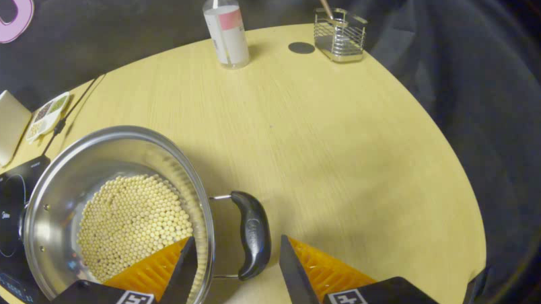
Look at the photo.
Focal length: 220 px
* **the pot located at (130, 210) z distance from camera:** 0.226 meters
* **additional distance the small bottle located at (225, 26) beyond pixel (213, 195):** 0.053 meters
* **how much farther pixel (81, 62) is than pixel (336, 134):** 0.080 meters
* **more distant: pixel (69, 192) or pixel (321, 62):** pixel (321, 62)
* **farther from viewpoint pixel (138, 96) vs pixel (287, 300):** pixel (138, 96)
